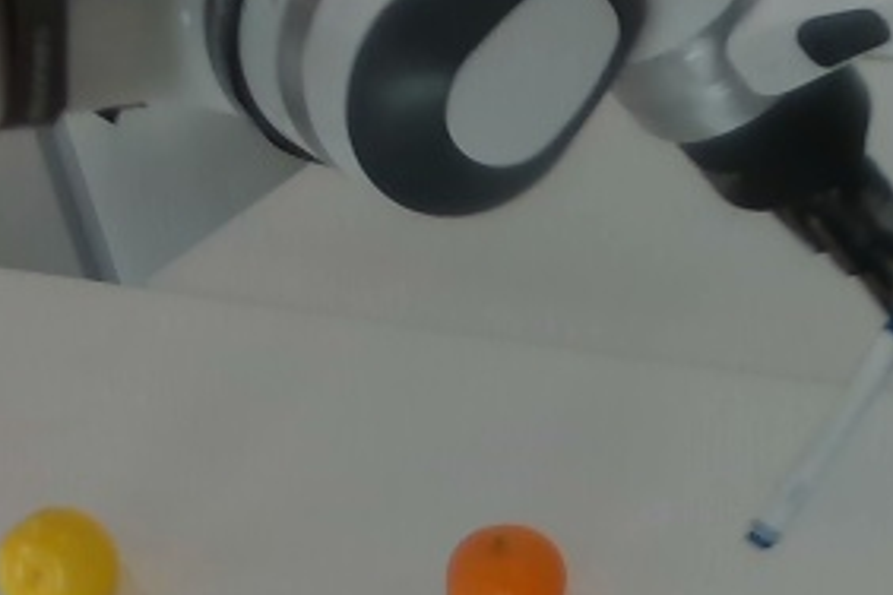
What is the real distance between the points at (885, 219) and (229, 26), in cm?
26.3
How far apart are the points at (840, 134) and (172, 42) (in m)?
0.250
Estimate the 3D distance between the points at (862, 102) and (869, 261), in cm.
7.8
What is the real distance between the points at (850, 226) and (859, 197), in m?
0.017
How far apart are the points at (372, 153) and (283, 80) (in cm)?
4.7
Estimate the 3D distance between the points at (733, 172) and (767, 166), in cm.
1.4
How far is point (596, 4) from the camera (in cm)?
62.8
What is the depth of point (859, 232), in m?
0.783
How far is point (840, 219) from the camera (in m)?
0.785
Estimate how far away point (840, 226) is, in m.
0.794
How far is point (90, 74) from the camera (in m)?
0.658
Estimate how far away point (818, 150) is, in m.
0.743
